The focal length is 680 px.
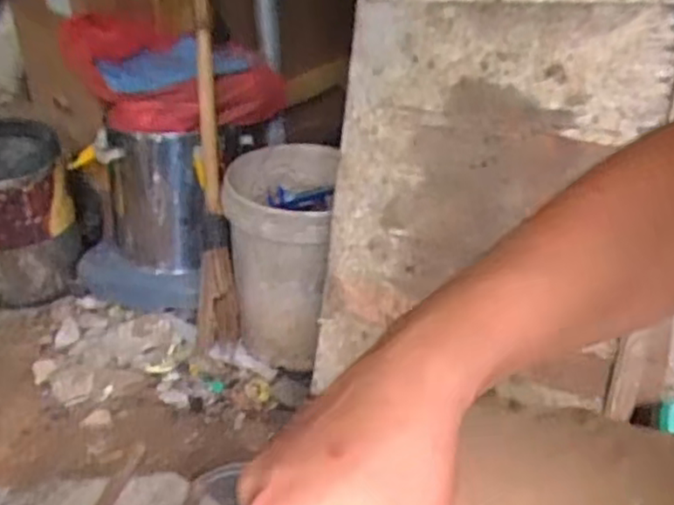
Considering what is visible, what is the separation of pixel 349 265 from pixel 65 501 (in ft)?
2.052

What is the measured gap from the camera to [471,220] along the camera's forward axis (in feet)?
3.139

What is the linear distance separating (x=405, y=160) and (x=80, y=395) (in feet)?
2.434

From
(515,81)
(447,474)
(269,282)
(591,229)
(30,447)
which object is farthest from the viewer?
(269,282)

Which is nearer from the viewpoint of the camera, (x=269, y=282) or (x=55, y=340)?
(x=269, y=282)

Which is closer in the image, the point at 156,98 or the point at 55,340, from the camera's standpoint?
the point at 156,98

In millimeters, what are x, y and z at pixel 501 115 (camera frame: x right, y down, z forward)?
(218, -182, 904)

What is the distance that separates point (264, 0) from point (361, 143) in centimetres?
85.3

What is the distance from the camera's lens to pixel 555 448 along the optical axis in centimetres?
40.8

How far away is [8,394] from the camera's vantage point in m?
1.250

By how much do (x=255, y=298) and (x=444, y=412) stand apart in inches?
42.88

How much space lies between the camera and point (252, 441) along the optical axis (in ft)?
3.628

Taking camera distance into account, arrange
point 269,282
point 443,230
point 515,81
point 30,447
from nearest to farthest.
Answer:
point 515,81, point 443,230, point 30,447, point 269,282

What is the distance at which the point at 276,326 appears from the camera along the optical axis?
1.325 meters

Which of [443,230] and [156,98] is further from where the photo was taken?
[156,98]

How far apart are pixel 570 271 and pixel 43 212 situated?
138.0 centimetres

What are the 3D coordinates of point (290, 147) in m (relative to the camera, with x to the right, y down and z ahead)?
(-0.103, -0.229, 1.477)

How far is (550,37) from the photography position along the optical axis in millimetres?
850

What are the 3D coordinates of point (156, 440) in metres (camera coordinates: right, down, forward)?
(-0.299, 0.311, 1.109)

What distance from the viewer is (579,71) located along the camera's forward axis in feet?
2.742

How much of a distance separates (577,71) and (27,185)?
110.3 cm

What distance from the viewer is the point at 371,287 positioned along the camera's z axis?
107.3 cm

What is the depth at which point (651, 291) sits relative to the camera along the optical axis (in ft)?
1.003
